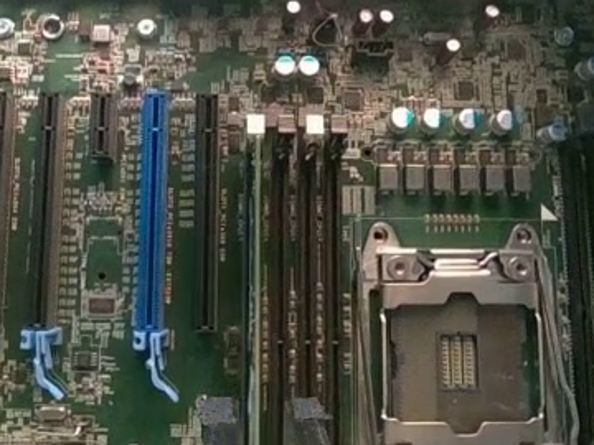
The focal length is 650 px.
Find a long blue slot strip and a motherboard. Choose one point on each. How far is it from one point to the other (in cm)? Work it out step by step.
Long blue slot strip: pixel (150, 333), depth ≈ 23.9 cm
Motherboard: pixel (142, 210), depth ≈ 25.0 cm
Difference across the image ≈ 4.5 cm
Depth difference = 25.0 - 23.9 = 1.1 cm
Straight-line distance = √(difference across the image² + depth difference²) = √(4.5² + 1.1²) = 4.6 cm
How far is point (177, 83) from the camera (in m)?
0.264
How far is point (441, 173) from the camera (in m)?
0.252
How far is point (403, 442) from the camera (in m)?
0.237
